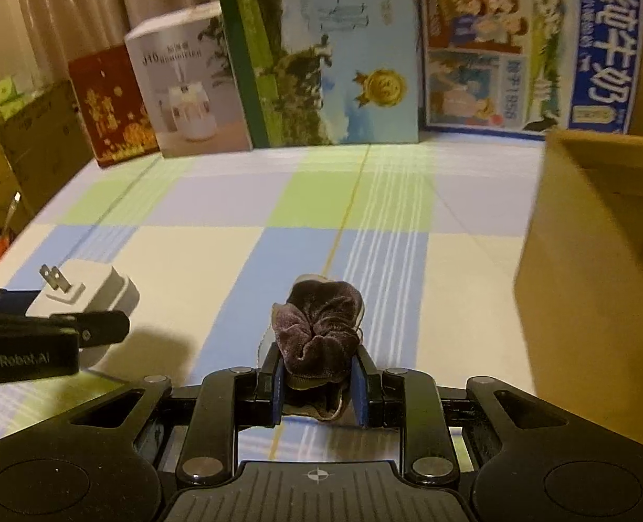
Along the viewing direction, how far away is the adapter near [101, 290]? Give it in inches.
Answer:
8.0 in.
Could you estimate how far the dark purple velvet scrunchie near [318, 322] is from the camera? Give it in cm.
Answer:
13.9 cm.
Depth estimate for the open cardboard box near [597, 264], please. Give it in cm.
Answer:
12.9 cm.
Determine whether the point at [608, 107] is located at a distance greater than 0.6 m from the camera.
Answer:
No.
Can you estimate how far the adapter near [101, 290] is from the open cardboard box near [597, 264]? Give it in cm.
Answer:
25.0 cm.
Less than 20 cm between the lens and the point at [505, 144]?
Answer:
No.
